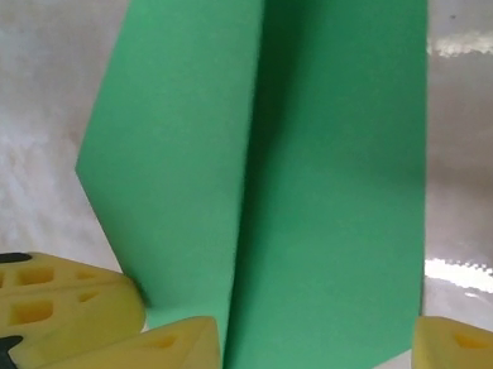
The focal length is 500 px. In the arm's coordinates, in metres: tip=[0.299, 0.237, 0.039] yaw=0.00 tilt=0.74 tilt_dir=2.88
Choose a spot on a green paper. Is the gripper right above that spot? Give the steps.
Green paper: at (329, 272)
Where the gripper would land: (402, 277)
Error right in the image ≈ -0.020 m
Error up in the image ≈ -0.005 m
Image right, in the arm's axes = (cos(yaw), sin(yaw)) = (cos(0.00), sin(0.00)) = (1.000, 0.000)
Image up, in the arm's axes = (-sin(yaw), cos(yaw)) = (0.000, 1.000)
Move = error right × image right + error up × image up = -0.020 × (1.000, 0.000) + (-0.005) × (0.000, 1.000) = (-0.020, -0.005) m
Goal = tip + move = (0.299, 0.237) + (-0.020, -0.005) = (0.279, 0.232) m
Distance to move = √((-0.020)² + (-0.005)²) = 0.021 m
Lined up (within 0.02 m)? 0.021 ≥ 0.02, so no
